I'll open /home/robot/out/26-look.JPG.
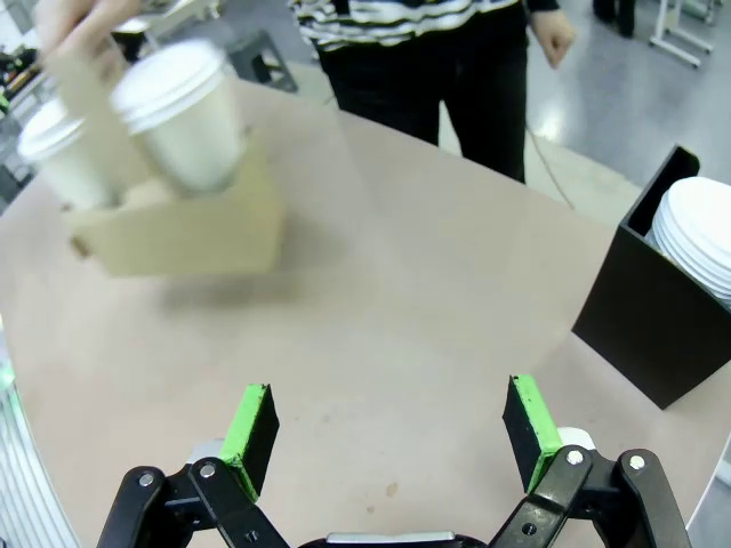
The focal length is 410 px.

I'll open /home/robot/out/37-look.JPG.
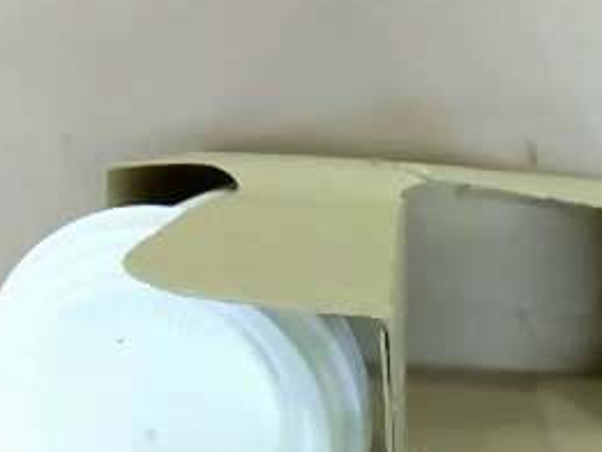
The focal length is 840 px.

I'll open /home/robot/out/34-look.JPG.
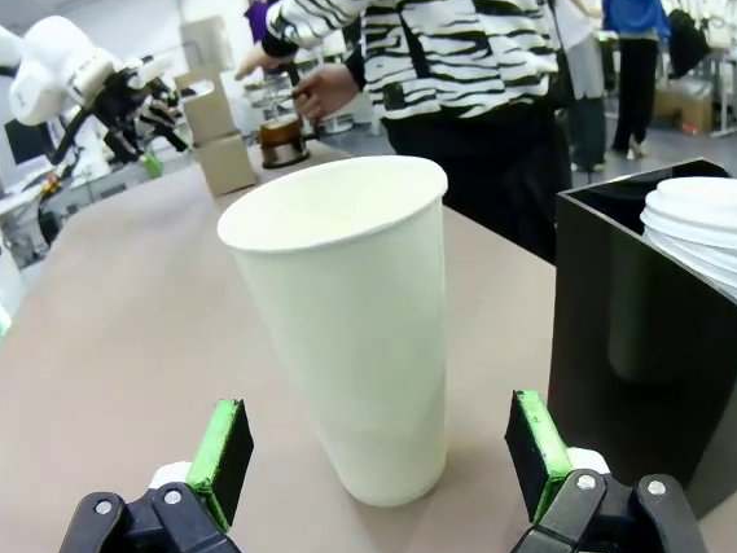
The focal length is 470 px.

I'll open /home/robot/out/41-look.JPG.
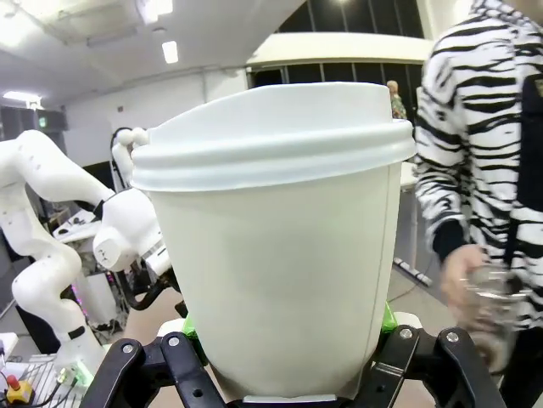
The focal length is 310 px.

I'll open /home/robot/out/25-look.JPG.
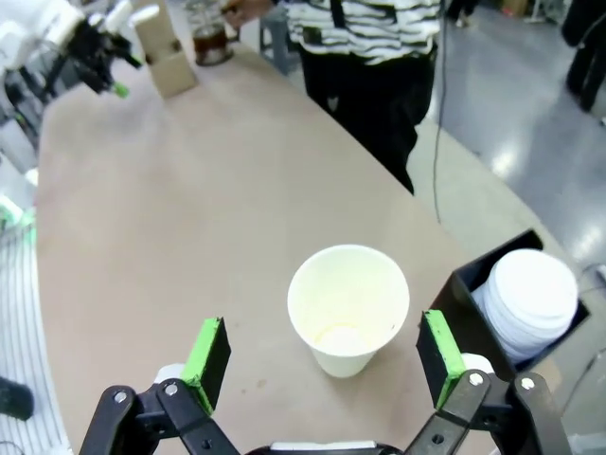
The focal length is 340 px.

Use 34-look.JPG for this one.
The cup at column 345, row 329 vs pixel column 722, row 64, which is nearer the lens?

The cup at column 345, row 329

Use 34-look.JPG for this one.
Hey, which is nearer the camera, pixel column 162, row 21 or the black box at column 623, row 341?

The black box at column 623, row 341

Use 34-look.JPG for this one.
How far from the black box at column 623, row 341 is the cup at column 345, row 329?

0.11 m

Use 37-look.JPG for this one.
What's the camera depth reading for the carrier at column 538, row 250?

0.34 m

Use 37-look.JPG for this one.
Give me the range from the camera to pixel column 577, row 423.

0.31 m

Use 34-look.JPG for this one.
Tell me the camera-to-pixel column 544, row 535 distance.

0.07 m

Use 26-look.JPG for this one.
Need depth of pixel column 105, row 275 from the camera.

0.47 m

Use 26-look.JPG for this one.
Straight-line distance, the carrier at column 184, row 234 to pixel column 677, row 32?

3.08 m

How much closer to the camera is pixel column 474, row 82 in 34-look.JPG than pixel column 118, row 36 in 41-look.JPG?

2.24 m

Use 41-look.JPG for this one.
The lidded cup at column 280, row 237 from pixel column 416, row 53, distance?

7.86 m

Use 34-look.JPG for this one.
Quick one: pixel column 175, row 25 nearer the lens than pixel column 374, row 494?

No

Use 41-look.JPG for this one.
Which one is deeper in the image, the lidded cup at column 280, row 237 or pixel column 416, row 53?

Pixel column 416, row 53

